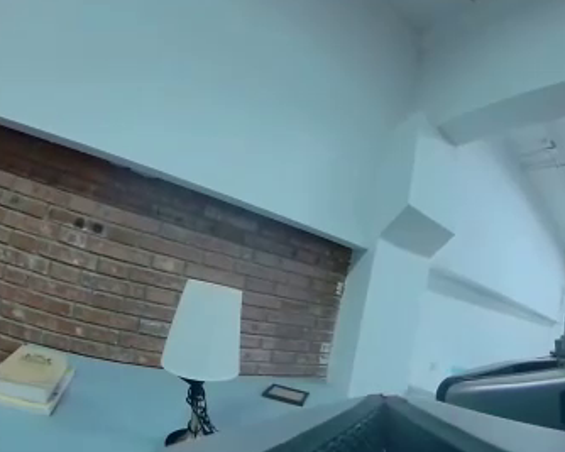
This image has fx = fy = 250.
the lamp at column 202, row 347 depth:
0.5 meters
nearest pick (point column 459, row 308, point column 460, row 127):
point column 460, row 127
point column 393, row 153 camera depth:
1.2 meters
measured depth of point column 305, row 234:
1.2 meters
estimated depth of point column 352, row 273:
1.2 meters
